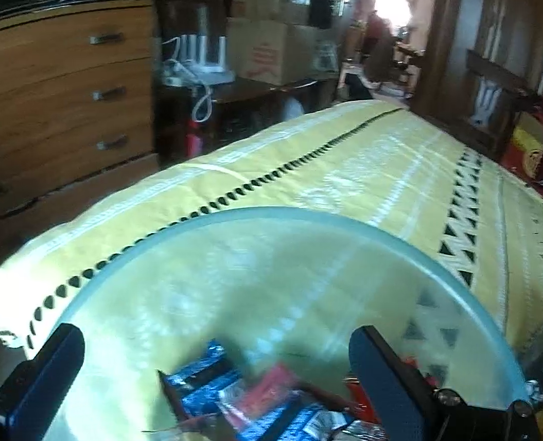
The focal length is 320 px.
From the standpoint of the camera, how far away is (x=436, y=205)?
605mm

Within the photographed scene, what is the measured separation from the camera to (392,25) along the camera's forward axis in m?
3.659

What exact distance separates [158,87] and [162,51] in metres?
0.243

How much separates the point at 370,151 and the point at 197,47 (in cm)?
89.9

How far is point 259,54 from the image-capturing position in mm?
1363

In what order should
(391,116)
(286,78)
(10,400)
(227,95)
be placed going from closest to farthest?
(10,400) < (391,116) < (227,95) < (286,78)

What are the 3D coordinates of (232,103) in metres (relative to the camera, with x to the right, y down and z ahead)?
(-0.145, -0.482, 1.224)

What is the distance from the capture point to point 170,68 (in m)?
1.080

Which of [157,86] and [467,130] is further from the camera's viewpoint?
[467,130]

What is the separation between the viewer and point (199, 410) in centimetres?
19.4

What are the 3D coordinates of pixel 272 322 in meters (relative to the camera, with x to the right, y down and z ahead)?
(0.003, 0.101, 0.303)

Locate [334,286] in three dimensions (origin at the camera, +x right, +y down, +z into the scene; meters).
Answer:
(0.074, 0.075, 0.354)

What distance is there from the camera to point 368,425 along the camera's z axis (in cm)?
18.8

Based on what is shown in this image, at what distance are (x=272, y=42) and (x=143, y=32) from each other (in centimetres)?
69.2

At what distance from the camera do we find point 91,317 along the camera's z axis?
0.491ft

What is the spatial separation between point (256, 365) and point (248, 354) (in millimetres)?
13

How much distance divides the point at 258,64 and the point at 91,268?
1.366 metres

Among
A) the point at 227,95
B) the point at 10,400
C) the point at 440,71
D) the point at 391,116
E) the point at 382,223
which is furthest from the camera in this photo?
the point at 440,71

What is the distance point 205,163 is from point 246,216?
298mm

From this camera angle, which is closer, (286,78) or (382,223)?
(382,223)

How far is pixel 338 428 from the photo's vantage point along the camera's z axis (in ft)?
0.596

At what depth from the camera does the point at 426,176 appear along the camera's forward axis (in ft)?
2.301
